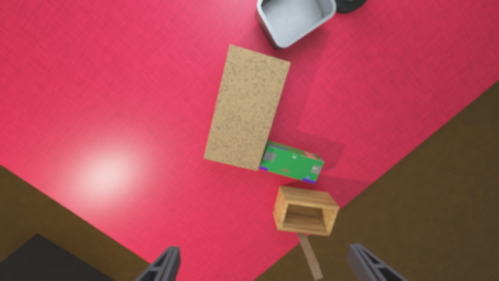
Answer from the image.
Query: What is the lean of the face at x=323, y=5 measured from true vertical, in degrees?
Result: 0
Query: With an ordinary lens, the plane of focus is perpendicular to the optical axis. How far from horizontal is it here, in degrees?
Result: 17
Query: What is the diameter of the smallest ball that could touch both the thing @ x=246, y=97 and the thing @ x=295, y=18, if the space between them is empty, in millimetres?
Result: 21
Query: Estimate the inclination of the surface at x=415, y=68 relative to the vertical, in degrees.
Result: 90
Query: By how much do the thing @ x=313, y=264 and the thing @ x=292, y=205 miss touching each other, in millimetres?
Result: 14
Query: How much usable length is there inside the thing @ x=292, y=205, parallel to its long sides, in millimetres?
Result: 111
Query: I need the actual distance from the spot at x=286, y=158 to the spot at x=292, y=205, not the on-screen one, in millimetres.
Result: 151
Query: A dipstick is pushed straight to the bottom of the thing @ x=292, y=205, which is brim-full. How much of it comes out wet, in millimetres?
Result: 56
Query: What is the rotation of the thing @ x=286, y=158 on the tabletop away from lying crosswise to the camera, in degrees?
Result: 18
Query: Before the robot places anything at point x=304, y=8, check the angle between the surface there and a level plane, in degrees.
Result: 0
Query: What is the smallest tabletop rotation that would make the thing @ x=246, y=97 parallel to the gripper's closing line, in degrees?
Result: 75
